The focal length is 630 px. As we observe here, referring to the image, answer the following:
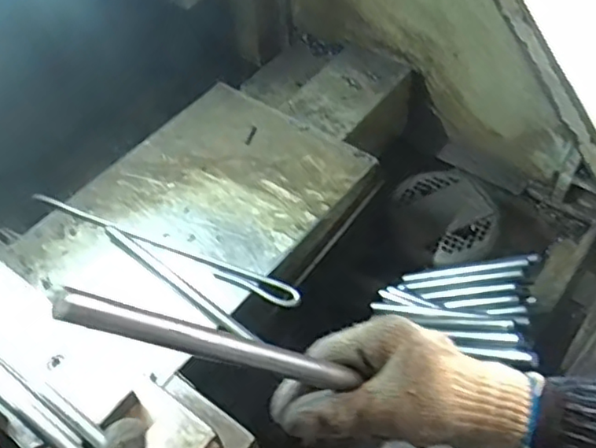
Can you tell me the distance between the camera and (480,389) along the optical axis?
366 mm

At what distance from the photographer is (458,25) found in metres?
0.953

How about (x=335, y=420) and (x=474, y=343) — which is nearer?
(x=335, y=420)

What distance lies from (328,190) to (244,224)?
122 millimetres

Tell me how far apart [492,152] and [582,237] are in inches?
7.89

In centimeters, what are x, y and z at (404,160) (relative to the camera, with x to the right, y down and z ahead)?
(20.2, -12.1, 119.1)

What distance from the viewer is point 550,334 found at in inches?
36.80

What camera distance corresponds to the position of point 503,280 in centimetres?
79.9

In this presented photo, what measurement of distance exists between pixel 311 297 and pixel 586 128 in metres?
0.475

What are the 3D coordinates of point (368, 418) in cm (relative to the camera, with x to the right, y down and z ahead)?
(4.1, 11.2, 36.1)

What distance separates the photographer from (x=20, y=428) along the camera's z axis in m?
0.535

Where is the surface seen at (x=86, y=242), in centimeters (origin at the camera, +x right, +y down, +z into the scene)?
(-26.0, 2.3, 77.1)

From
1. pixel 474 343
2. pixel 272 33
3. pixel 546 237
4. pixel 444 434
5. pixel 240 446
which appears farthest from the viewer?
pixel 272 33

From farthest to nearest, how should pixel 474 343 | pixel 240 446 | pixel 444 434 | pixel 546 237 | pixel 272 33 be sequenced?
pixel 272 33
pixel 546 237
pixel 474 343
pixel 240 446
pixel 444 434

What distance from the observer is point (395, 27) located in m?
1.039

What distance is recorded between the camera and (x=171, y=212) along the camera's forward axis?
0.803 m

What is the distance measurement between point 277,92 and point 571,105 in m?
0.722

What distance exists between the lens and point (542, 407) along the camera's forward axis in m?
0.368

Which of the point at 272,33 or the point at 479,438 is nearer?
the point at 479,438

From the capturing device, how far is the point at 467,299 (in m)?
0.811

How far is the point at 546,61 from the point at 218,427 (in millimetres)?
439

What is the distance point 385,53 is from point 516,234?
378mm

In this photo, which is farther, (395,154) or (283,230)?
(395,154)
